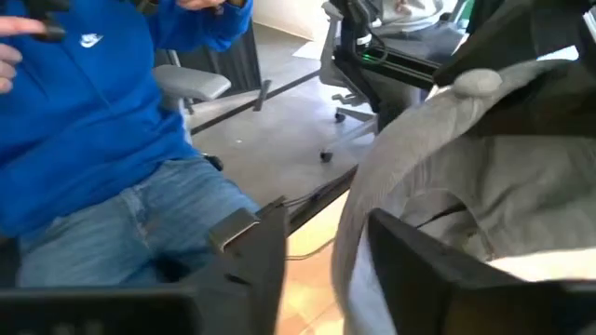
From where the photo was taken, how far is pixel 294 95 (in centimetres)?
221.5

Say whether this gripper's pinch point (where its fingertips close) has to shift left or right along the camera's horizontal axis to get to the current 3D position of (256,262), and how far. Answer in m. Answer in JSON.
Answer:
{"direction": "left", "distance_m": 0.021}

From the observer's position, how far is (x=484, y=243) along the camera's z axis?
153 mm

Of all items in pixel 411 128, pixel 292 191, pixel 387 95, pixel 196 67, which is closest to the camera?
pixel 411 128

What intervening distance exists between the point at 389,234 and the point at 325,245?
0.24 m

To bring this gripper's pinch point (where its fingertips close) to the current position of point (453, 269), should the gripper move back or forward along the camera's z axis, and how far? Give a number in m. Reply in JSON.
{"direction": "back", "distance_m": 0.046}

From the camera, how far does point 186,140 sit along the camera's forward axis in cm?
71.7

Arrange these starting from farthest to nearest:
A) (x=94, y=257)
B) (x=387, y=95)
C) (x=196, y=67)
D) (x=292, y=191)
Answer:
(x=196, y=67), (x=292, y=191), (x=387, y=95), (x=94, y=257)

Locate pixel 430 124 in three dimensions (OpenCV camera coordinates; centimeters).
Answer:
(5.1, -1.7, 11.9)

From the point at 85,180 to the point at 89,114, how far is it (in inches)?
4.84

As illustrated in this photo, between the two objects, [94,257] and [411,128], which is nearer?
[411,128]

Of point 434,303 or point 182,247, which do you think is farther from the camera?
point 182,247

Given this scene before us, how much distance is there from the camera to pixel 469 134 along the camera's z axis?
0.494 feet

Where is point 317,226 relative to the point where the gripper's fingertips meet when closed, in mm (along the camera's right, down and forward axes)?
(5, 46, 223)

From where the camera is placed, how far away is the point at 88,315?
3.5cm

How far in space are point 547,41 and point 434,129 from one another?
104mm

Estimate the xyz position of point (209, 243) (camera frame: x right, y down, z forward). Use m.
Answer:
(-0.084, 0.068, 0.270)

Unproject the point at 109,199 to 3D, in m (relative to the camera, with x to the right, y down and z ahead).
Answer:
(-0.358, 0.059, 0.553)

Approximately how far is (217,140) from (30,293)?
189.4 centimetres

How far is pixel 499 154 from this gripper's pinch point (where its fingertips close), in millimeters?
101

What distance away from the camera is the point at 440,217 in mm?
156

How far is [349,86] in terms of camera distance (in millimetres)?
1350

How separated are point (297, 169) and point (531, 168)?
4.818 feet

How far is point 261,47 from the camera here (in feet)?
9.68

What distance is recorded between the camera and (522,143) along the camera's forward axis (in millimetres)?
148

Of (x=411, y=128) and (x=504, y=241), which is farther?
(x=504, y=241)

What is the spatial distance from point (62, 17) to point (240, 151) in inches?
49.67
